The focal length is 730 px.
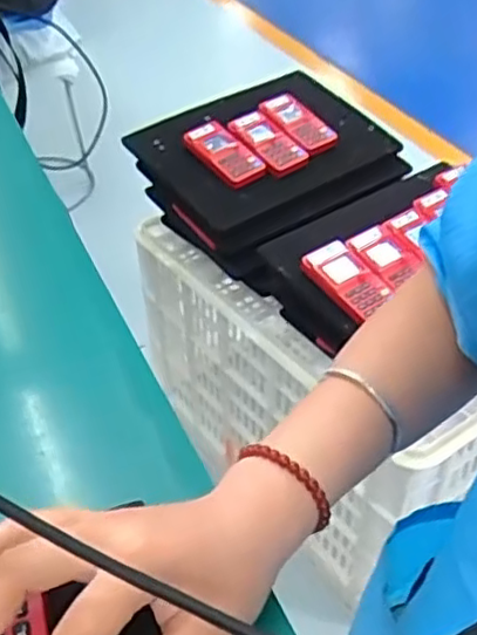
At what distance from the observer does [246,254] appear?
98.5 cm

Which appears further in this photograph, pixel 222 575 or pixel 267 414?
pixel 267 414

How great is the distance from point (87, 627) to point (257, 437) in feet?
2.79

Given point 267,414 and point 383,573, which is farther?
point 267,414

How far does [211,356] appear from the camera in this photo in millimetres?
1147

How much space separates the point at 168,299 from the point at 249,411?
26.6 centimetres

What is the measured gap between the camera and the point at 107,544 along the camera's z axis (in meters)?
0.28

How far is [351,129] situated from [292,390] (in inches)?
15.80

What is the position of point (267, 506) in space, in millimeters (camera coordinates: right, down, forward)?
(14, 88, 335)

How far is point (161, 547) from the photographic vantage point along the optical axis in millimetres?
289

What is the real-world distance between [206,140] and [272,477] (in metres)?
0.76

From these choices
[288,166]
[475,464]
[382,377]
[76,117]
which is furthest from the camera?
[76,117]

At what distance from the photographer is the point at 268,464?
0.36 m

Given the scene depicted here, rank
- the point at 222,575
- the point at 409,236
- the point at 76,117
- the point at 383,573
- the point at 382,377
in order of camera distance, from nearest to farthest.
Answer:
the point at 222,575 → the point at 382,377 → the point at 383,573 → the point at 409,236 → the point at 76,117

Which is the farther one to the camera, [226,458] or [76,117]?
[76,117]

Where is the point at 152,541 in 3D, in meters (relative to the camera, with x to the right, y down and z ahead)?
(-0.035, 0.091, 0.291)

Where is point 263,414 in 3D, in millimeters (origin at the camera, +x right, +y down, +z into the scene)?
(37, 145, 1084)

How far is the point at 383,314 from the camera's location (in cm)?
41.1

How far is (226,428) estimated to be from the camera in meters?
1.24

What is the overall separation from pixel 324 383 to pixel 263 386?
0.67 metres

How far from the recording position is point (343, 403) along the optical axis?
1.242 ft

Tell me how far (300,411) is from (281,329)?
0.62 meters

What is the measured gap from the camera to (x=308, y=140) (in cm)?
105.8
